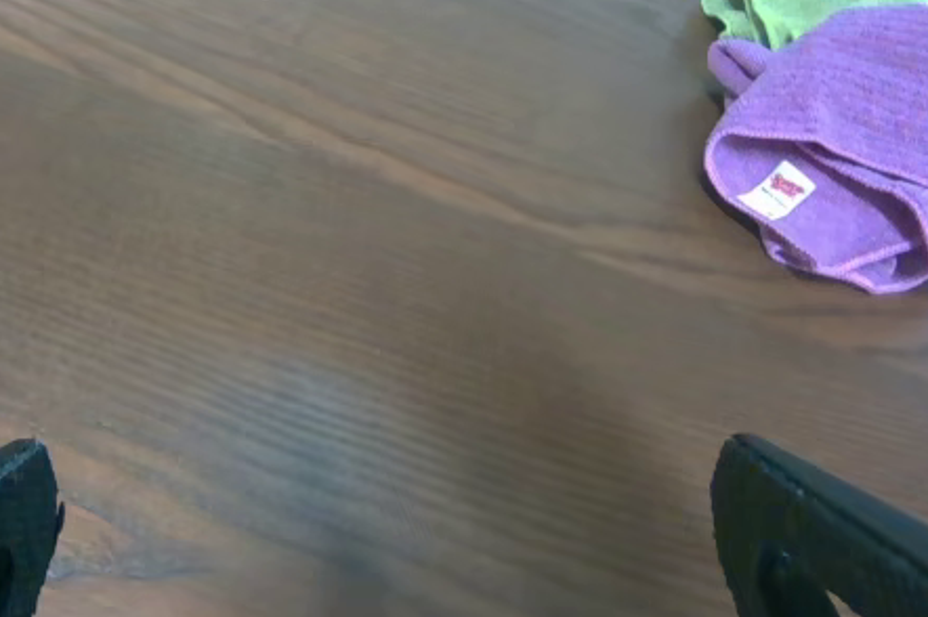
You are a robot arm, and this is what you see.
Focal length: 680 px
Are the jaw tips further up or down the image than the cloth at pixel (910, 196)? down
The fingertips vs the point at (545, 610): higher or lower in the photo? higher
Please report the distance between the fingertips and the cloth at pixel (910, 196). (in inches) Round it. 14 inches
